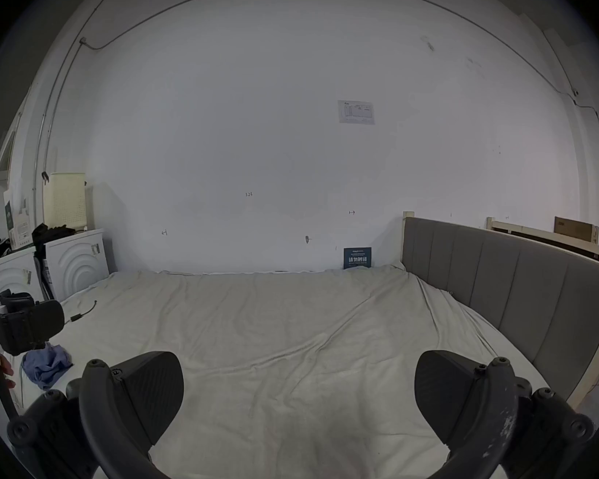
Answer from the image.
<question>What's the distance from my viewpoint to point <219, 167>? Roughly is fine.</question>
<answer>117 centimetres.</answer>
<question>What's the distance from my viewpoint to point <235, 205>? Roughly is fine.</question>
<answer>120 centimetres.</answer>
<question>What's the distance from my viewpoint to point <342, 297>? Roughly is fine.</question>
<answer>79 centimetres.</answer>
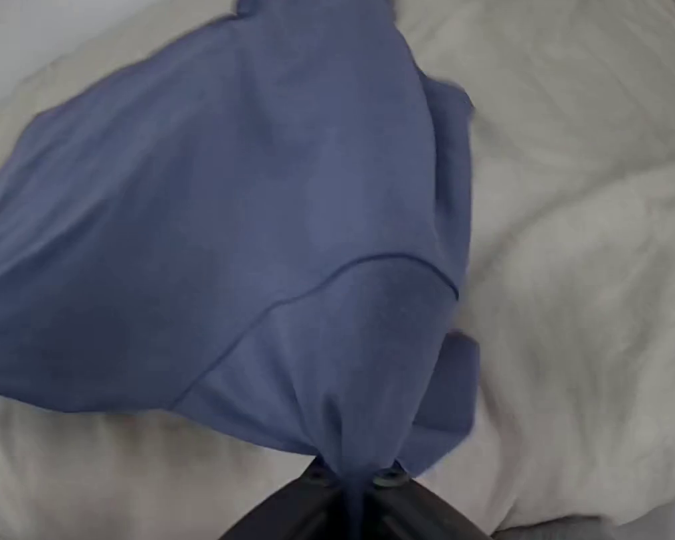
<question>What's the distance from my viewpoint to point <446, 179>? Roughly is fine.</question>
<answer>20 centimetres.</answer>
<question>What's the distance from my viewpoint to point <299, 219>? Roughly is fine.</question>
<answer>21 centimetres.</answer>
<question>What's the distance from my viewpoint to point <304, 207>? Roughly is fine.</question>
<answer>21 centimetres.</answer>
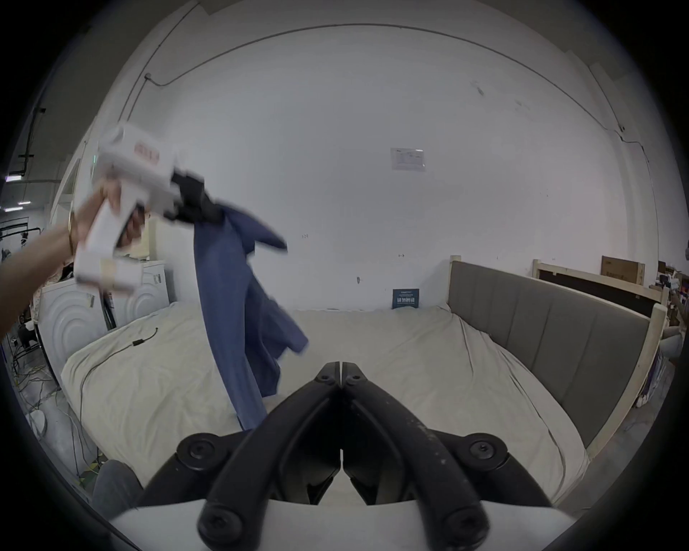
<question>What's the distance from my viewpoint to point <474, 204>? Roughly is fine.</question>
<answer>115 centimetres.</answer>
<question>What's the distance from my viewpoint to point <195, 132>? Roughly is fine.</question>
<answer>117 centimetres.</answer>
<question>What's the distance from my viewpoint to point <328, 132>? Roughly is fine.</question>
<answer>114 centimetres.</answer>
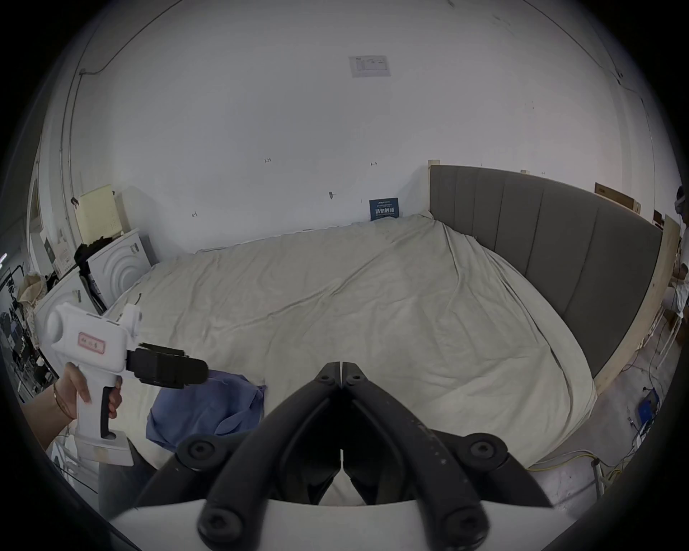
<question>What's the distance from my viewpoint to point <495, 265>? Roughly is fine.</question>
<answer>49 centimetres.</answer>
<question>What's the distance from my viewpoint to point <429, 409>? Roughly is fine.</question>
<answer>25 centimetres.</answer>
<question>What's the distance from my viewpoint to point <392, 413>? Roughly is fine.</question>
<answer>6 centimetres.</answer>
